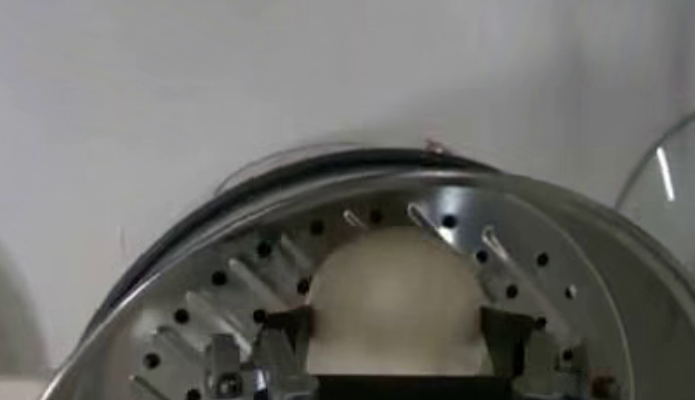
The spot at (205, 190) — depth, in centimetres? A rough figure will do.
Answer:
Approximately 39 centimetres.
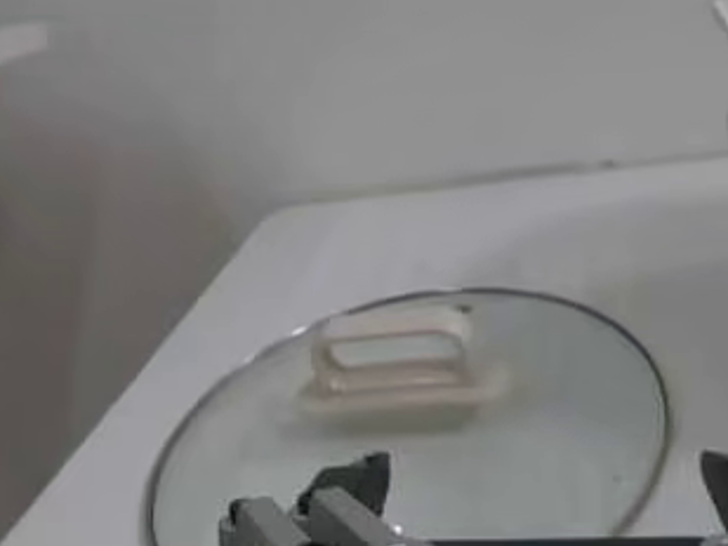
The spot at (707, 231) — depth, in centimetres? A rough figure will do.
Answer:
Approximately 55 centimetres.
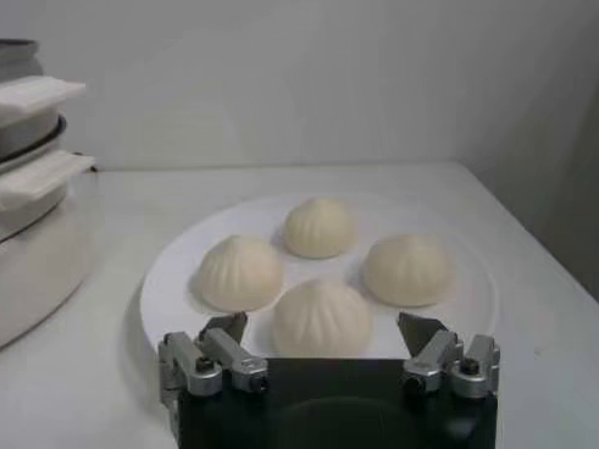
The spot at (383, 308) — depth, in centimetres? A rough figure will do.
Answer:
Approximately 36 centimetres.
